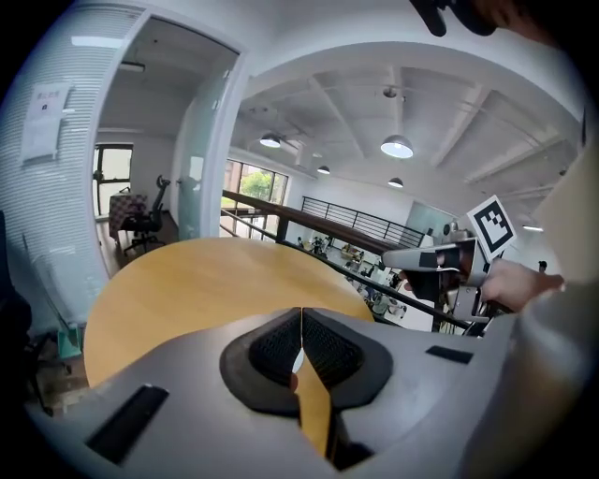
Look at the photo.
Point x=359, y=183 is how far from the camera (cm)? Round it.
566 centimeters
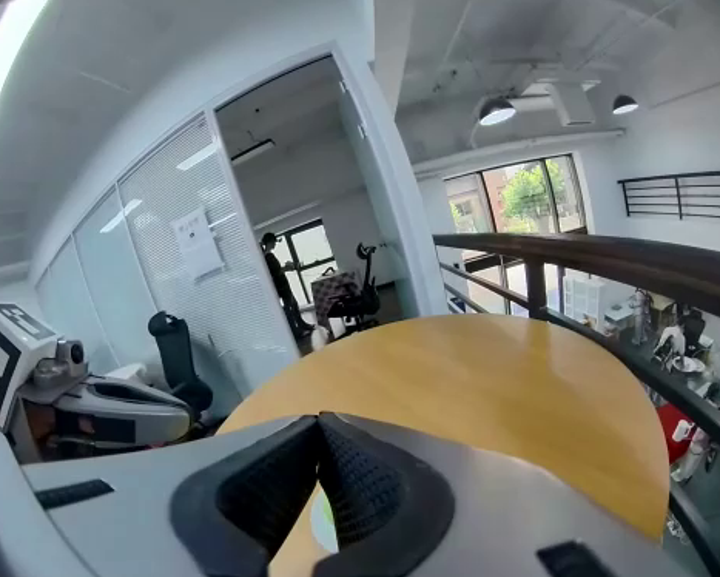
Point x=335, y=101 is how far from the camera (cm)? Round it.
303 centimeters
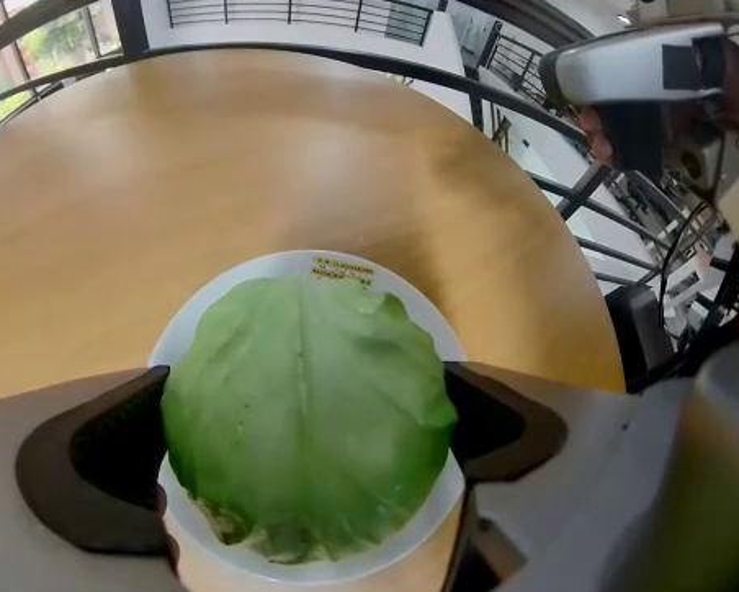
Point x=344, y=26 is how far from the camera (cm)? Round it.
329 centimeters
